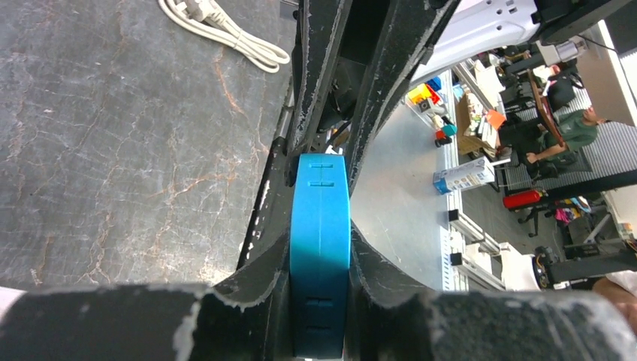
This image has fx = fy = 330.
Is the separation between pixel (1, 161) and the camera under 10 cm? No.
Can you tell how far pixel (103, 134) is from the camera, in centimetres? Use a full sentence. By my estimate, pixel (103, 134) is 31.7 cm from the camera.
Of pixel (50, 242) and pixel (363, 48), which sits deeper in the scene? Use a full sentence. Of pixel (50, 242) and pixel (363, 48), the one with the larger depth is pixel (50, 242).
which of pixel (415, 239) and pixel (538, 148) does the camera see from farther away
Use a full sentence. Between pixel (415, 239) and pixel (538, 148), the more distant from the lens is pixel (538, 148).
